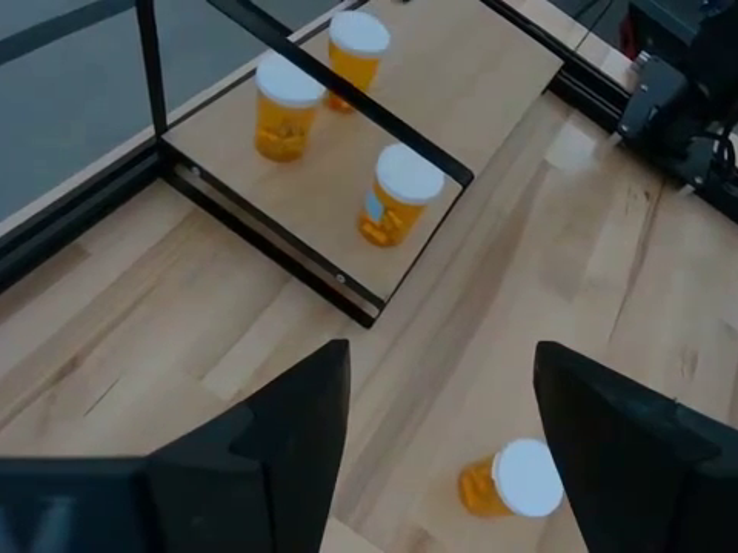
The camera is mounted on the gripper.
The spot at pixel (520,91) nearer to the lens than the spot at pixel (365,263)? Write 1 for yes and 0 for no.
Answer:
0
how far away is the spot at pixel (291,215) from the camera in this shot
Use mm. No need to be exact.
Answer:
358 mm
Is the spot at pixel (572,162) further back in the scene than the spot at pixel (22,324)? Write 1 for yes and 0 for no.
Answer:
1
